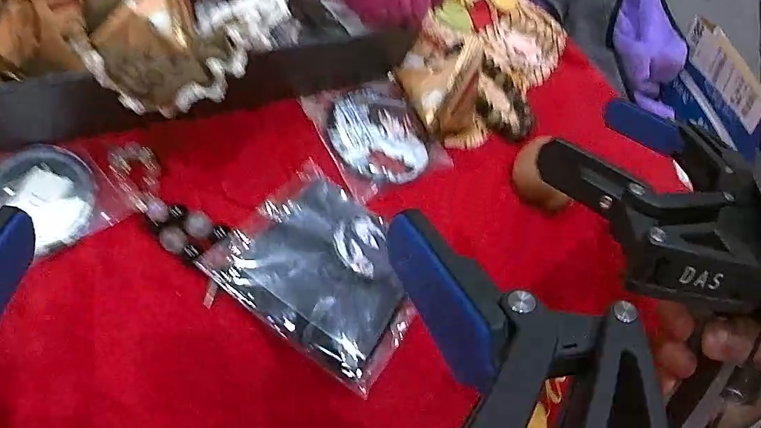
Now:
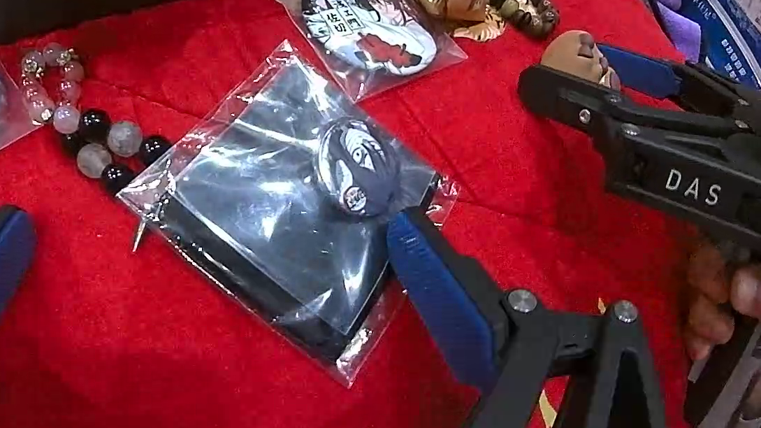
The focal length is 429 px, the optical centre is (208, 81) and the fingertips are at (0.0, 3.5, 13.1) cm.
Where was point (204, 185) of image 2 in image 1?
[256, 255]
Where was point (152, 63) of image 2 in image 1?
[214, 165]
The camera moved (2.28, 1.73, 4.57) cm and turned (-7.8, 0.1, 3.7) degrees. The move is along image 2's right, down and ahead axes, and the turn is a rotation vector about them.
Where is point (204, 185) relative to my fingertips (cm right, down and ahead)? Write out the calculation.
In image 1: (256, 255)
Lens distortion: too large to triangulate
Estimated depth ≈ 11.1 cm
Right of the camera = (x − centre x) × depth ÷ focal length = (204 − 208) × 11.1 ÷ 429 = -0.1 cm
Down from the camera = (y − centre y) × depth ÷ focal length = (185 − 81) × 11.1 ÷ 429 = 2.7 cm
Offset = (right, down, depth) − fingertips = (-0.1, 2.7, 11.1) − (0.0, 3.5, 13.1) = (-0.1, -0.8, -2.0) cm
Would the fingertips close on that exact spot? maybe
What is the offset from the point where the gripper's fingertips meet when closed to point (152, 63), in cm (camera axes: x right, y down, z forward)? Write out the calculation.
In image 1: (214, 165)
Lens distortion: small
Without the rotation = (214, 165) rotated by (7.8, -0.1, -3.7) degrees = (217, 105)
Disparity in x = 217 − 152 = 65 px
Pixels from centre = 217 − 208 = 9 px
Depth = (focal length × move right − pixels from centre × move ahead) ÷ disparity = (429 × 2.28 − 9 × 4.57) ÷ 65 = (978.12 − 41.13) ÷ 65 = 936.99 ÷ 65 = 14.4 cm
Right of the camera = (x − centre x) × depth ÷ focal length = (152 − 208) × 14.4 ÷ 429 = -1.9 cm
Down from the camera = (y − centre y) × depth ÷ focal length = (63 − 81) × 14.4 ÷ 429 = -0.6 cm
Offset = (right, down, depth) − fingertips = (-1.9, -0.6, 14.4) − (0.0, 3.5, 13.1) = (-1.9, -4.1, 1.3) cm
Would the fingertips close on that exact spot? no
